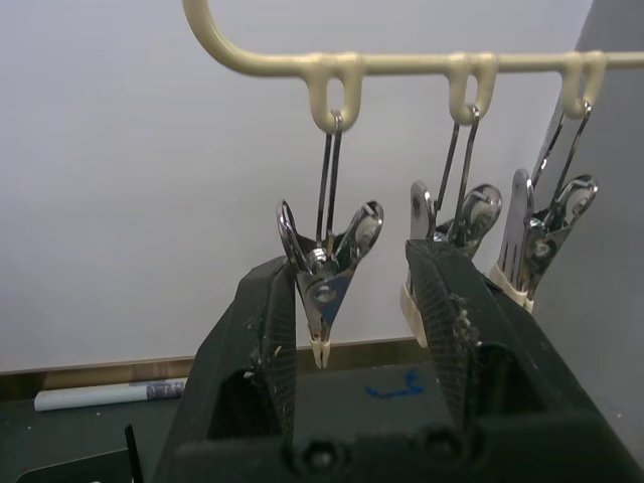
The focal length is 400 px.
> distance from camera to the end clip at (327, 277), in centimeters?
Roughly 12.3 cm
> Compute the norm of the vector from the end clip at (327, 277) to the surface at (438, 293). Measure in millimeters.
Roughly 49 mm
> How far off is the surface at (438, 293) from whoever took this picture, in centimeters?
Roughly 7.9 cm
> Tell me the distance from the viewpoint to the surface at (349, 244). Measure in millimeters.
Roughly 123 mm
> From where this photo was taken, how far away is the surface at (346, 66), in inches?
Roughly 5.4 in
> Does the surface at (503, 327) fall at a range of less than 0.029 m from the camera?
No
